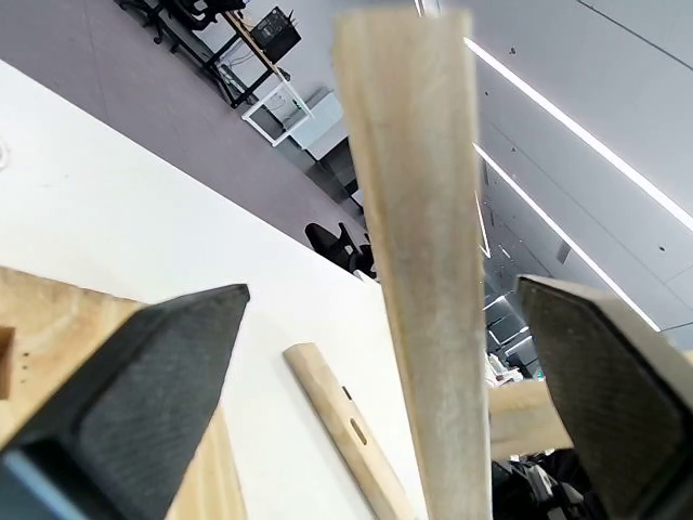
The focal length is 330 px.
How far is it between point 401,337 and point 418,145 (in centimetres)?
4.9

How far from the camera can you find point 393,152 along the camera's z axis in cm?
7.0

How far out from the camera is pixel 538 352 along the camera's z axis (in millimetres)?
88

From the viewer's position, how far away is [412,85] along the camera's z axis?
0.07 meters

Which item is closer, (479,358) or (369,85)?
(369,85)

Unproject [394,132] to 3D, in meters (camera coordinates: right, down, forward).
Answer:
(0.007, -0.030, 0.068)

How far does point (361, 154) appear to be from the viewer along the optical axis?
7.1 centimetres

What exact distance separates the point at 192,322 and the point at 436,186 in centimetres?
6.1

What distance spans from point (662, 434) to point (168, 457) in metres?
0.08

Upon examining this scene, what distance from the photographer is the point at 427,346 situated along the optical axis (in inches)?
3.56

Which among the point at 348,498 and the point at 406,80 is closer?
the point at 406,80

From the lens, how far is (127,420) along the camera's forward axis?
0.170 feet

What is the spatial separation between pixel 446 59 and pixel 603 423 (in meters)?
0.08

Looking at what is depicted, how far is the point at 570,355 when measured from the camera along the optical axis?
0.07 metres

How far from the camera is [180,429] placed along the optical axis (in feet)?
0.21

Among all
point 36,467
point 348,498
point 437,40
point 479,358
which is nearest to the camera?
point 36,467

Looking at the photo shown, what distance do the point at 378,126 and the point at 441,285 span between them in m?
0.04

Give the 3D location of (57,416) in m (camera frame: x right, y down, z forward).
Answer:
(-0.040, 0.019, 0.043)

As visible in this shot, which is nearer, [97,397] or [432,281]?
[97,397]

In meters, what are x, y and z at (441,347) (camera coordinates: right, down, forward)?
(0.023, 0.020, 0.091)

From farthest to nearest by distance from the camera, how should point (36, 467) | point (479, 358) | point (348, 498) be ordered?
1. point (348, 498)
2. point (479, 358)
3. point (36, 467)

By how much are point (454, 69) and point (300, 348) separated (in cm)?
32.9

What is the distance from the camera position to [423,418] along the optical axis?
10.1 centimetres
